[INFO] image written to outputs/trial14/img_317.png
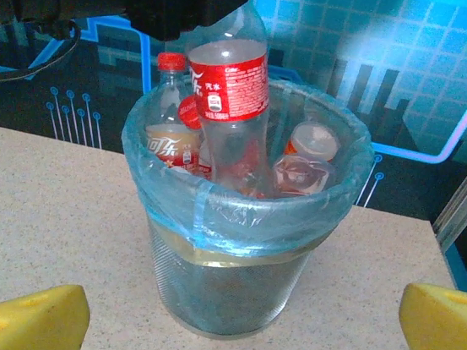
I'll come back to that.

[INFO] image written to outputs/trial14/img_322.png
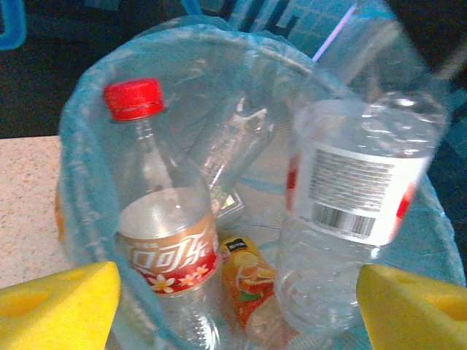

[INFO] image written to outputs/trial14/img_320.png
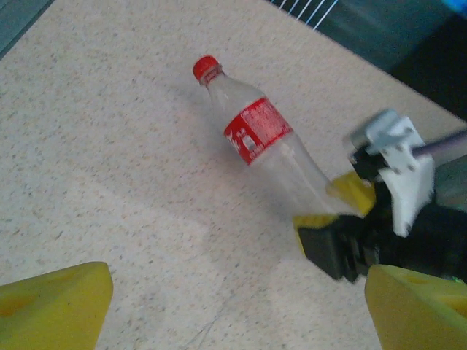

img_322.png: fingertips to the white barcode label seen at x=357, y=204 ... 0.052 m to the right, 0.005 m up, 0.038 m forward
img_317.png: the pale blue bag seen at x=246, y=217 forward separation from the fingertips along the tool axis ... 0.155 m
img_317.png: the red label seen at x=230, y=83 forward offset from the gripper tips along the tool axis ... 0.175 m
